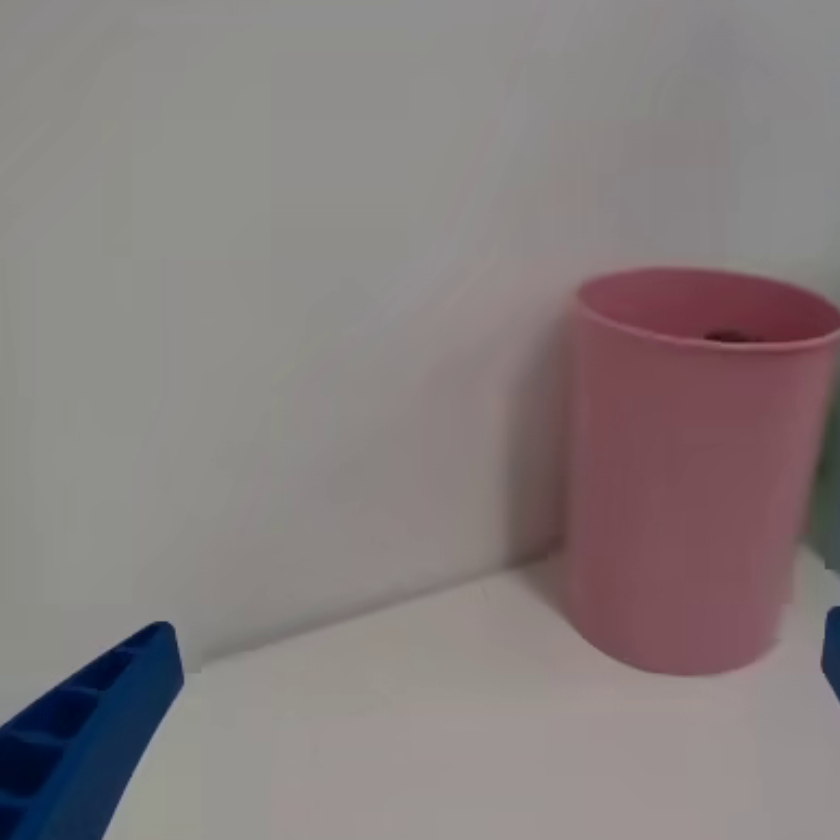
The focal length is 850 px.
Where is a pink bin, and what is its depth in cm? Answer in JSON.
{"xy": [696, 436], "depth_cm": 46.5}
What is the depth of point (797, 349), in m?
0.45
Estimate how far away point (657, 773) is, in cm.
45.4
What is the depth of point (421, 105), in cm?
47.9
